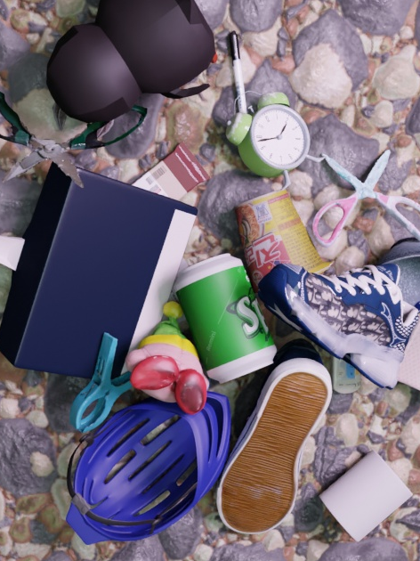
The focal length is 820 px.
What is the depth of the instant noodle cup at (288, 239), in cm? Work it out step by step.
Edge pixels: (285, 189), (306, 270)
Actual size ≈ 10.3 cm
Size in the image = √((306 - 285)² + (270 - 189)²) = 84 px
Distance from the camera = focal length · actual size / size in the image = 820 · 10.3 / 84 = 100.5 cm
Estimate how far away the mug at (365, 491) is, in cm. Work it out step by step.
Edge pixels: (336, 521), (393, 470)
Actual size ≈ 10.4 cm
Size in the image = √((393 - 336)² + (521 - 470)²) = 76 px
Distance from the camera = focal length · actual size / size in the image = 820 · 10.4 / 76 = 112.2 cm
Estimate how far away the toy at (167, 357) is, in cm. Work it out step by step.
Edge pixels: (164, 304), (202, 408)
Actual size ≈ 13.2 cm
Size in the image = √((202 - 164)² + (408 - 304)²) = 111 px
Distance from the camera = focal length · actual size / size in the image = 820 · 13.2 / 111 = 97.5 cm
